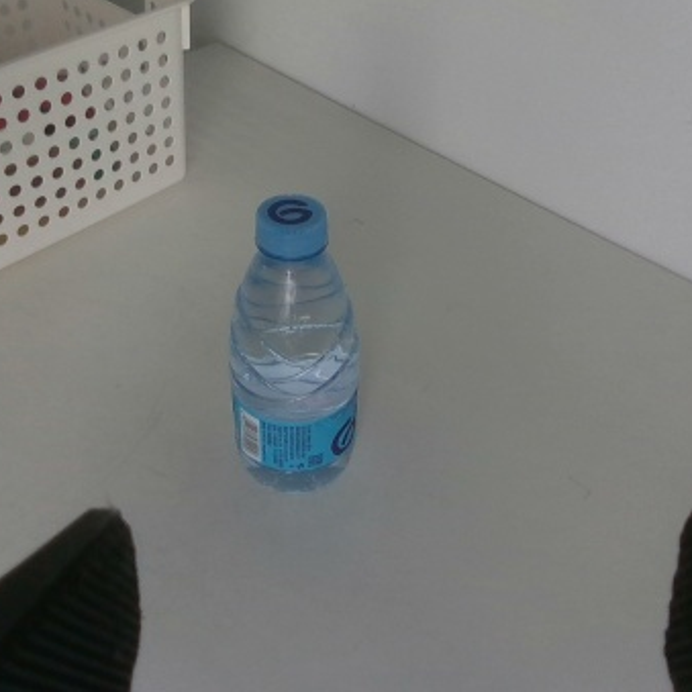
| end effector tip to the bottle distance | 30.2 centimetres |
